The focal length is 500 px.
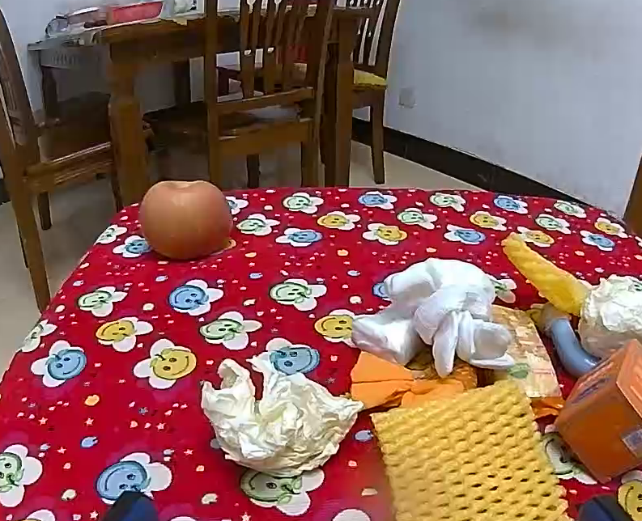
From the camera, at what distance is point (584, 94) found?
1.57m

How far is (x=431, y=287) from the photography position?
0.865ft

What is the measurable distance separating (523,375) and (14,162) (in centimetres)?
128.4

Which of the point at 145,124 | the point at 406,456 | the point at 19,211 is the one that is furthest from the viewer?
the point at 145,124

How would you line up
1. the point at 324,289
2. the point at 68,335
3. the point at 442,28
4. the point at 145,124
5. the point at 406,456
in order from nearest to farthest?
1. the point at 406,456
2. the point at 68,335
3. the point at 324,289
4. the point at 145,124
5. the point at 442,28

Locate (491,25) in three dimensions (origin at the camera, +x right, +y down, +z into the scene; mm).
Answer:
(644, -975, 1766)

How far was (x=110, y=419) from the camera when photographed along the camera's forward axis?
0.25 metres

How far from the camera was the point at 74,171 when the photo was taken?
1.19m

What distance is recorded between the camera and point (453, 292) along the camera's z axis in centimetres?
25.5

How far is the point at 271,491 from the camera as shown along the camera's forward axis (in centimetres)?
20.7

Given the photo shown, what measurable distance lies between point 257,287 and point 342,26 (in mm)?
1306

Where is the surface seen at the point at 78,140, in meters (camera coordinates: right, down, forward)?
(-0.905, -0.482, 1.684)

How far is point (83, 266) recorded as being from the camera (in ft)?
1.29

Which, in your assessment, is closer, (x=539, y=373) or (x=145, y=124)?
(x=539, y=373)

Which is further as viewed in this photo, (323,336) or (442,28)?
(442,28)

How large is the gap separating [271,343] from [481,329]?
128 millimetres

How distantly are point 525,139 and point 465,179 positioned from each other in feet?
1.17

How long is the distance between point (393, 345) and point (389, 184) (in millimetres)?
1827

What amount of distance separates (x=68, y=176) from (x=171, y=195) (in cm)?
98.9

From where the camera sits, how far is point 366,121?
2.44 m

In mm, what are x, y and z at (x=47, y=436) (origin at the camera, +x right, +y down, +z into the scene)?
(-153, 88, 231)

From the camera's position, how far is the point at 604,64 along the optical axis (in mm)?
1463

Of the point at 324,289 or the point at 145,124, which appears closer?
the point at 324,289
